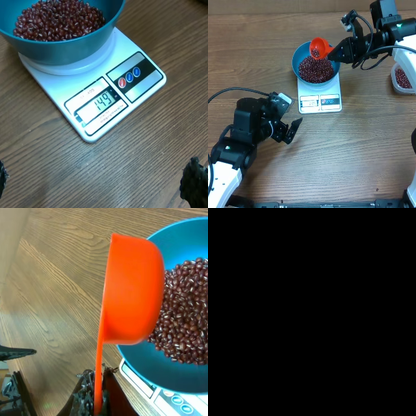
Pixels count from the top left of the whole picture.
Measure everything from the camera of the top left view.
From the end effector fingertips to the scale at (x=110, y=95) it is 0.166 m.
